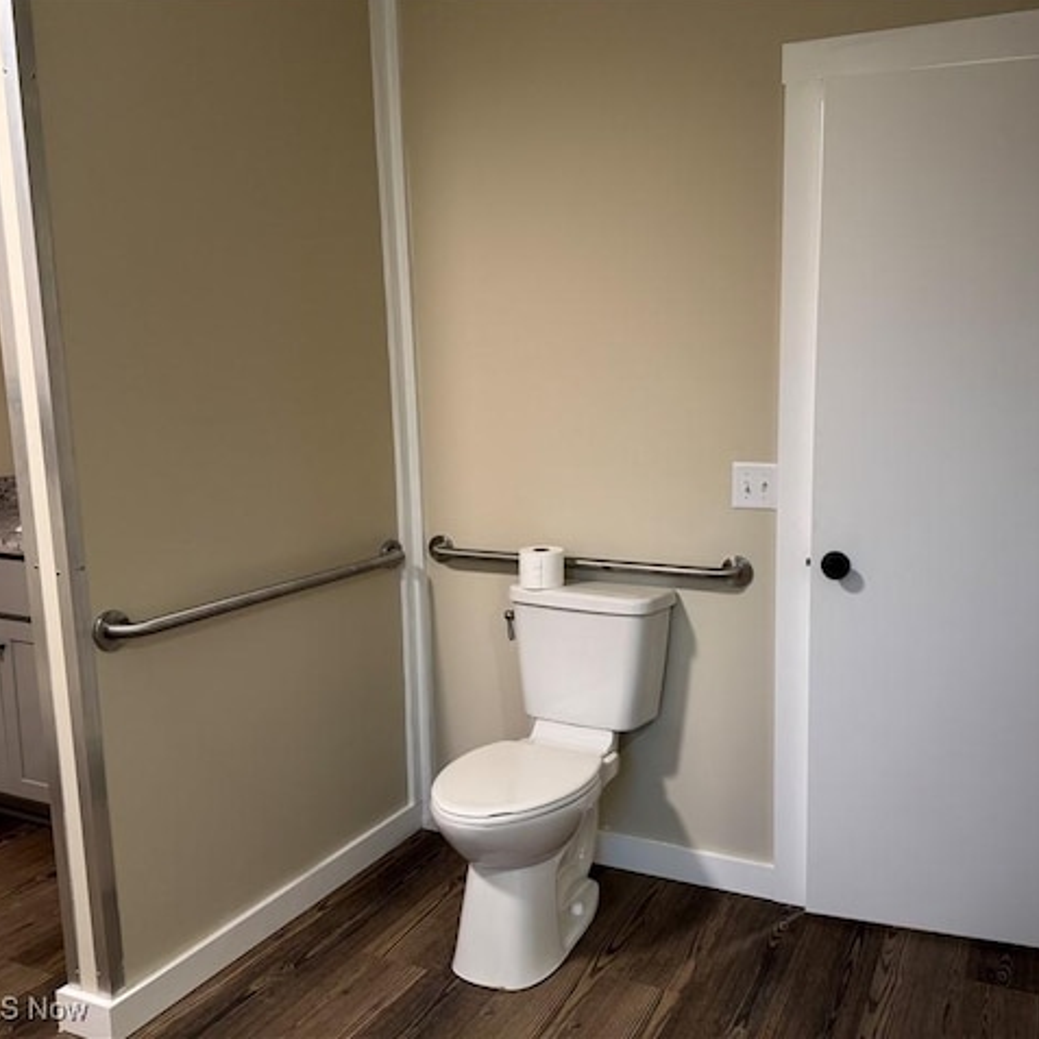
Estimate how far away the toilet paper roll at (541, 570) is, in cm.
238.7
